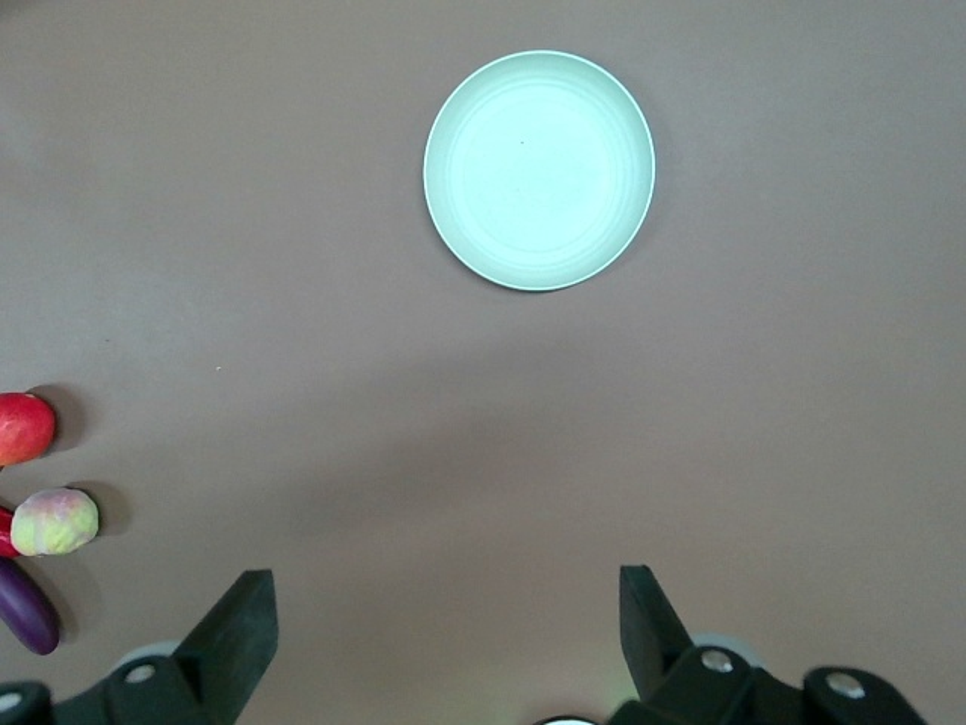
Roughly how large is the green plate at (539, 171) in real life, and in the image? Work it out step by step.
True span ≈ 22.6 cm
Edge pixels: (538, 50), (538, 290)
Span in pixels = 290 - 50 = 240 px
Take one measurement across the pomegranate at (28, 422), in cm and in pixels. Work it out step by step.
True span ≈ 7.3 cm
Edge pixels: (28, 393), (28, 461)
Span in pixels = 461 - 393 = 68 px
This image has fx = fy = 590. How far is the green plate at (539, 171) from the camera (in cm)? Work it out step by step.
Distance = focal length × true span / span in pixels = 590 × 22.6 / 240 = 55.6 cm
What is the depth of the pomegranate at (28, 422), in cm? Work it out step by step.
Distance = focal length × true span / span in pixels = 590 × 7.3 / 68 = 63.3 cm
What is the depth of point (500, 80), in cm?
56.0
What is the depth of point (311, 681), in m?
0.703
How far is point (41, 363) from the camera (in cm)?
64.6
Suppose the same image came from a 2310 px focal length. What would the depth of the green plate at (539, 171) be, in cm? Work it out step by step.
Distance = focal length × true span / span in pixels = 2310 × 22.6 / 240 = 217.5 cm
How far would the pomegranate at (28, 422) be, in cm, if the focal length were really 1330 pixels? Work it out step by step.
Distance = focal length × true span / span in pixels = 1330 × 7.3 / 68 = 142.8 cm
